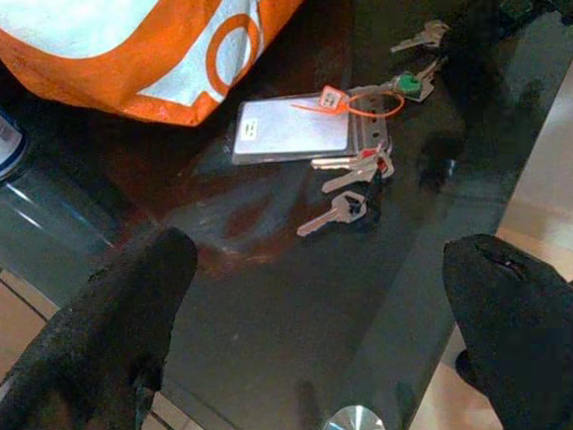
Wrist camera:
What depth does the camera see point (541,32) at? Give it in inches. 11.5
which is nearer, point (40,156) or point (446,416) point (40,156)
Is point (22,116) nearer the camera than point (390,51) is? No
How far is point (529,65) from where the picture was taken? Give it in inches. 11.1
